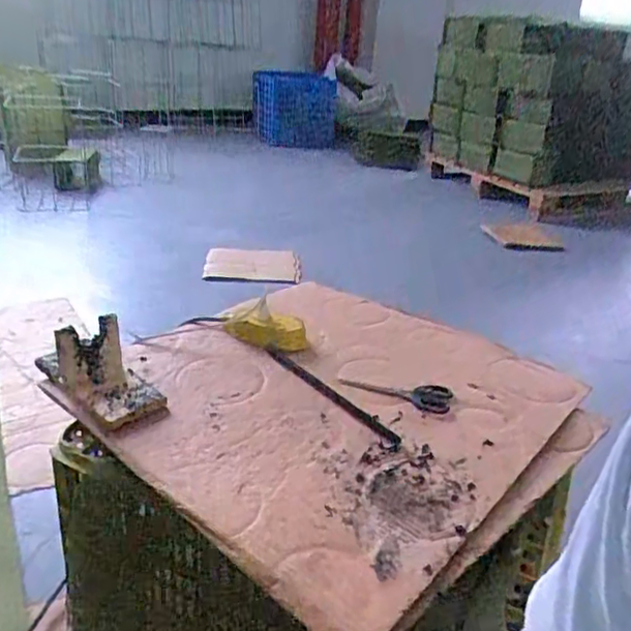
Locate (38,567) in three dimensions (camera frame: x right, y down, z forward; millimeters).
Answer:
(-433, 395, 927)

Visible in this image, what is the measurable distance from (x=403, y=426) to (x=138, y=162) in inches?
81.44

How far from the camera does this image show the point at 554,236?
8.901 ft

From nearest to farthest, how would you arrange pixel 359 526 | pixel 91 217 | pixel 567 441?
pixel 359 526 → pixel 567 441 → pixel 91 217

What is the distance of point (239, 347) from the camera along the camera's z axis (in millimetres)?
874

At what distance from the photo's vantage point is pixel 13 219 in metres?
2.49

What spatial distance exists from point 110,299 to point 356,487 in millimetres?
2215

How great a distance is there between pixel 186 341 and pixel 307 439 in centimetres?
27.3

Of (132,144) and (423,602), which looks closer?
(423,602)

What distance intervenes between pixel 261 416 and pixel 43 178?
209.2cm

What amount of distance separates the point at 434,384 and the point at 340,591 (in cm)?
37.7

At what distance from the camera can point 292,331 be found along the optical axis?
2.949ft

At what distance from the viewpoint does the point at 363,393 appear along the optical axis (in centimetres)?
80.3

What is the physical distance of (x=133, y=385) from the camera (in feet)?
2.53

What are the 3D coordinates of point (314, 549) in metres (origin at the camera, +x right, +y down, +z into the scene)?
(0.000, 0.222, 0.561)

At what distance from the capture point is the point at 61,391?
76.5 cm

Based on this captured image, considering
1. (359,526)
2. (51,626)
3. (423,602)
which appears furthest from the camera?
(51,626)

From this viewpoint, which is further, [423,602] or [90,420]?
[90,420]

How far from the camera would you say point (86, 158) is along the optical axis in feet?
8.01

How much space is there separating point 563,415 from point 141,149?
2129 millimetres

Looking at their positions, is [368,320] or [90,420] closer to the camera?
[90,420]

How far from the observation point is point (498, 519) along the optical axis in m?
0.61

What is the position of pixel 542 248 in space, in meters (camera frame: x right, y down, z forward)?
(1.031, -0.303, 2.687)
